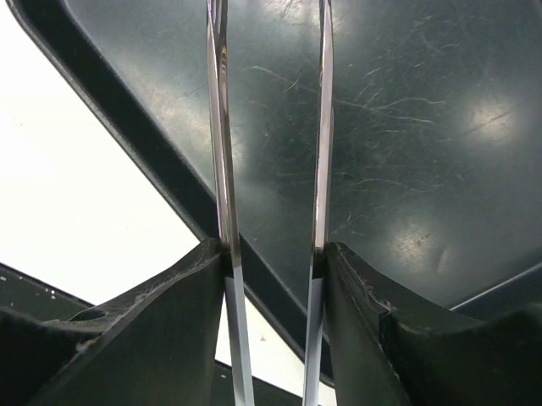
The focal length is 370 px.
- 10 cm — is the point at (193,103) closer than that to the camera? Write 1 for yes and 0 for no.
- 0
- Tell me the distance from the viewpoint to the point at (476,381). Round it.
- I'd estimate 4 cm.
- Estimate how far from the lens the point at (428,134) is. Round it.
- Approximately 22 cm.
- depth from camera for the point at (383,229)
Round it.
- About 24 cm from the camera.
